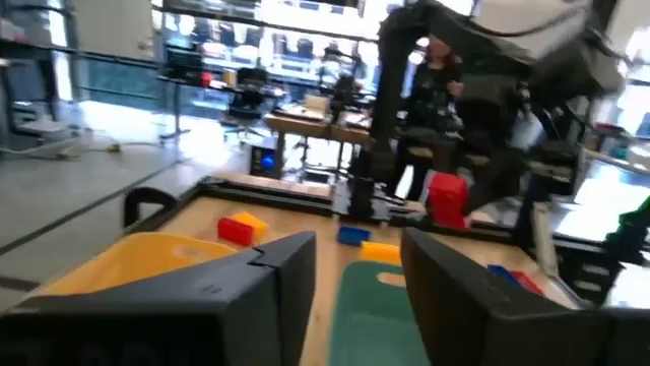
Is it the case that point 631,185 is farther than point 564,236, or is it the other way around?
point 631,185

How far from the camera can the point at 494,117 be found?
34.9 cm

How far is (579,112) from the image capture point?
355mm

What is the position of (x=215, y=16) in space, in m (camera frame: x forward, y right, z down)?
(3.916, -1.352, -2.030)

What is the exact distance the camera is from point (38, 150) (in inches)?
116.71

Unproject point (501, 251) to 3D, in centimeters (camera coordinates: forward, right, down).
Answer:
(69.7, 36.8, 14.0)

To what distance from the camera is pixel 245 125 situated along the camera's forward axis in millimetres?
3745

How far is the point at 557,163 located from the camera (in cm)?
32.4

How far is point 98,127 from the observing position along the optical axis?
3928 mm

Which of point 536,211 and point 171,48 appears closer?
point 536,211

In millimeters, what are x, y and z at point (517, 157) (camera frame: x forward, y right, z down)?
(330, 191, -29)

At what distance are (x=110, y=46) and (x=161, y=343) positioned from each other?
16.517 feet

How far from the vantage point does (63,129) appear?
3358 millimetres

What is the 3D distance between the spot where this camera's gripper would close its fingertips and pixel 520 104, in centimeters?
31.0

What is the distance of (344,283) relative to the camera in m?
0.407

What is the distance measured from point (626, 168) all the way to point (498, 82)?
12.392 ft

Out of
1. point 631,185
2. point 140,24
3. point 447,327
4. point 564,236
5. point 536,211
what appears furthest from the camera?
point 140,24

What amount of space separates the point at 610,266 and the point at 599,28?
0.501 metres

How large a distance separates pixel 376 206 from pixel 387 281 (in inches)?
13.32

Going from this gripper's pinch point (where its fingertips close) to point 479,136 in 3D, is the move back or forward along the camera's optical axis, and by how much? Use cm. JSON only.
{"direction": "forward", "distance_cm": 25.2}

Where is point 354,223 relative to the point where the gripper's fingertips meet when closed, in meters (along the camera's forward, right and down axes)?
(0.610, 0.048, 0.062)

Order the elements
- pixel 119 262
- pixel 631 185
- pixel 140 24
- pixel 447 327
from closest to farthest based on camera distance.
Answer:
pixel 447 327 → pixel 119 262 → pixel 631 185 → pixel 140 24

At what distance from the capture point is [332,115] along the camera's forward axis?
2090 mm

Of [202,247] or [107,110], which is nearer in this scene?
[202,247]

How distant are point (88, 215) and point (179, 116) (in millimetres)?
2140

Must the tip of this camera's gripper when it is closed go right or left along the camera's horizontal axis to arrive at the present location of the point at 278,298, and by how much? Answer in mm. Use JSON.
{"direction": "left", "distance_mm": 19}

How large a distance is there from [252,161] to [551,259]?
2.294 metres
